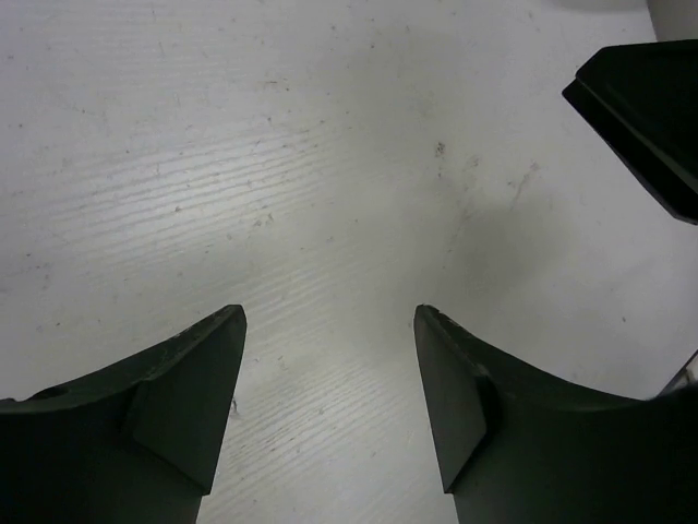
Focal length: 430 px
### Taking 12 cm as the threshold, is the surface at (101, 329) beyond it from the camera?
yes

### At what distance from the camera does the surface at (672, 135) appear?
14.2 cm or so.

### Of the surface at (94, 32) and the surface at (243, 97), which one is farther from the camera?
It's the surface at (243, 97).

